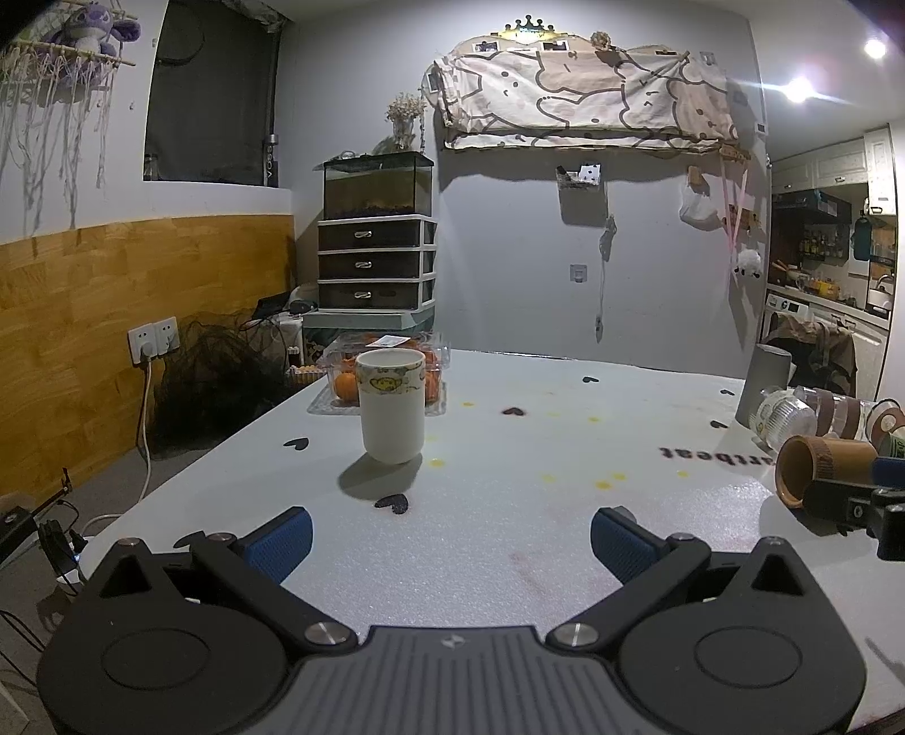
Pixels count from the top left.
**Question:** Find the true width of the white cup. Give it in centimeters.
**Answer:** About 5.9 centimetres

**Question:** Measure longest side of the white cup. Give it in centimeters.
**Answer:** About 11.2 centimetres

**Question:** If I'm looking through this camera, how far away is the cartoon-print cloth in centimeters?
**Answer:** About 93.4 centimetres

